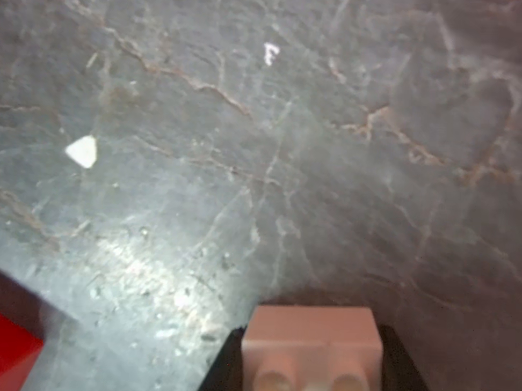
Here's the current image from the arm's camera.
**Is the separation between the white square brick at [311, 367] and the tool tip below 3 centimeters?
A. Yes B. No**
A

